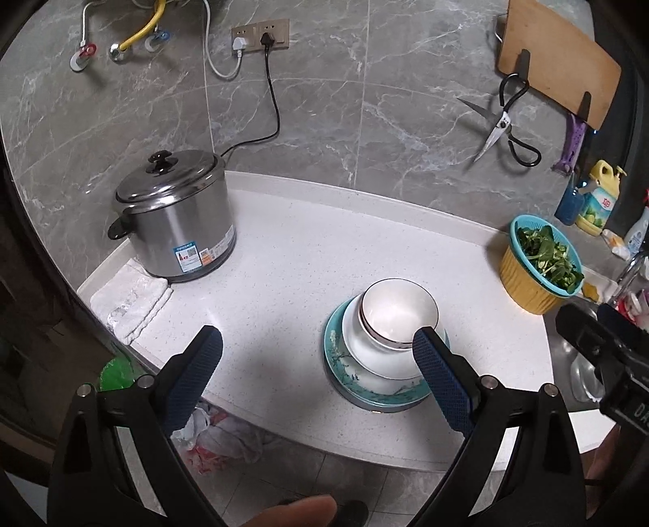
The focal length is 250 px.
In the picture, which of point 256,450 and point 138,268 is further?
point 256,450

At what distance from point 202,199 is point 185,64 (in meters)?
0.462

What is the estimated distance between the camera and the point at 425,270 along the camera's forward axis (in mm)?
534

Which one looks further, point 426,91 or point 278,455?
point 278,455

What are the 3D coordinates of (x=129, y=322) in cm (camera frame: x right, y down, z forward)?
(-36.6, 12.1, 36.8)

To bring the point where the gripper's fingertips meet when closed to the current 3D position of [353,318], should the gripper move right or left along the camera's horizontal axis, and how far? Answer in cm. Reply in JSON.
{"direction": "right", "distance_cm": 4.9}

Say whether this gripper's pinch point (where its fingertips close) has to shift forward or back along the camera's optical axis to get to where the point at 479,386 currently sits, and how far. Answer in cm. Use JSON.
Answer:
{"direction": "back", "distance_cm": 6.6}

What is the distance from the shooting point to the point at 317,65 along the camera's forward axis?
0.466 meters

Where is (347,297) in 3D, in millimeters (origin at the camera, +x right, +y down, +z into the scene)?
(55, 72, 476)

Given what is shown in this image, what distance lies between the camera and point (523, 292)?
0.434 meters

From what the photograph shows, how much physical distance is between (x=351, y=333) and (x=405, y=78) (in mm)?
538

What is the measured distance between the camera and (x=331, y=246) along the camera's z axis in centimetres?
58.7

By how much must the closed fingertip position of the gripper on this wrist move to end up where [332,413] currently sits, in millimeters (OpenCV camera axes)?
(20, 190, 184)

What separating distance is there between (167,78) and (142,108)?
0.371 feet

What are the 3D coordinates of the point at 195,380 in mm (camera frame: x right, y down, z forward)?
(-48, 47, 80)

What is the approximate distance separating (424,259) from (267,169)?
0.517m

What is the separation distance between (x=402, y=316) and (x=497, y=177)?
0.459 metres

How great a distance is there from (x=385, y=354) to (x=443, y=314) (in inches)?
8.05

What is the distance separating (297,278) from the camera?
20.04 inches

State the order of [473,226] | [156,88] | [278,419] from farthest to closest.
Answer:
[473,226] → [156,88] → [278,419]

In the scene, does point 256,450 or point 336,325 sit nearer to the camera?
point 336,325

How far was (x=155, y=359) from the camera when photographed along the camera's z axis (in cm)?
35.0

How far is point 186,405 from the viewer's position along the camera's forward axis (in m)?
0.071

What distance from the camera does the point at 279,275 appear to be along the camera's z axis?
0.514m

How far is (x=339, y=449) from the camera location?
0.898 feet

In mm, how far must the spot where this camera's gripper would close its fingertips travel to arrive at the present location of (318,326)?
309

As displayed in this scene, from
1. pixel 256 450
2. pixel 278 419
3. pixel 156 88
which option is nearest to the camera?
pixel 278 419
